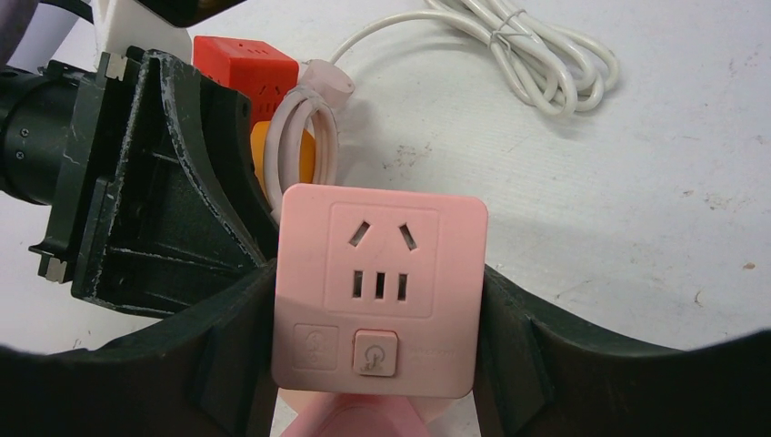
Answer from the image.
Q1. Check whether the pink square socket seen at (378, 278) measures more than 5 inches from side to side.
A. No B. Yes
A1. A. No

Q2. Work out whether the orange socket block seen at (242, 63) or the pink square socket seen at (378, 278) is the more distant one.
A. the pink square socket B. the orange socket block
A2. B. the orange socket block

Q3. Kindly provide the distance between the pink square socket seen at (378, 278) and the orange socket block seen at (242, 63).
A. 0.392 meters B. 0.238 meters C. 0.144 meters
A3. B. 0.238 meters

